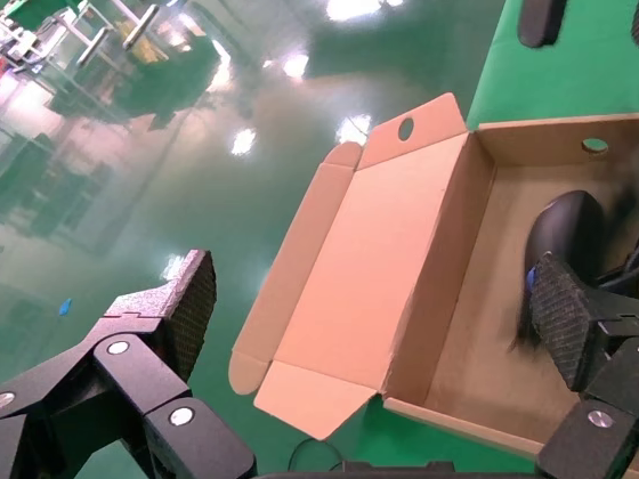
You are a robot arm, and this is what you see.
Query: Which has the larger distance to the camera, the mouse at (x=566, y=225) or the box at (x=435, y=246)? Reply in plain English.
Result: The box, I'd say.
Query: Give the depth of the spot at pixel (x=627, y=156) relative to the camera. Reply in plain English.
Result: Approximately 35.5cm.
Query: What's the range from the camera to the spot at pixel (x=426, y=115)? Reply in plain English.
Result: I'd say 47.1cm.
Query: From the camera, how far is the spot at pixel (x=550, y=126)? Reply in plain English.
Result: About 36.6cm.
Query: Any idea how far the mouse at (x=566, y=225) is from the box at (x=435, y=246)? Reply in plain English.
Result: About 9.8cm.
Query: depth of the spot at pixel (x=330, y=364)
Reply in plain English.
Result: Estimated at 40.8cm.
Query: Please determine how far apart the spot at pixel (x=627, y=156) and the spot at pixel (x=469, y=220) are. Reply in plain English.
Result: It's about 12.5cm.
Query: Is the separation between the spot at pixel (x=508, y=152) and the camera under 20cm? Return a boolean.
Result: false
